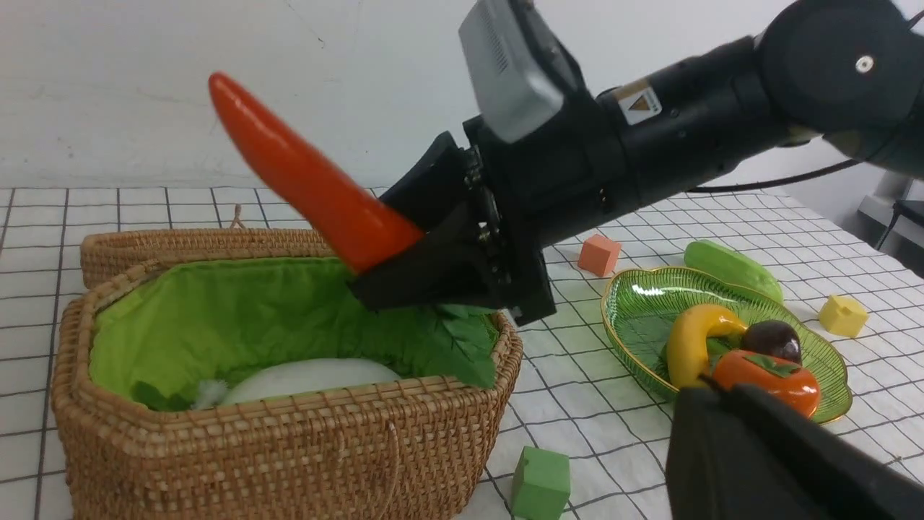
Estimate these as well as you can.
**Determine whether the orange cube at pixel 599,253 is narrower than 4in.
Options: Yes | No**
Yes

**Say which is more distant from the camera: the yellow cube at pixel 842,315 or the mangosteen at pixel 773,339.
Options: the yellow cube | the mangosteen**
the yellow cube

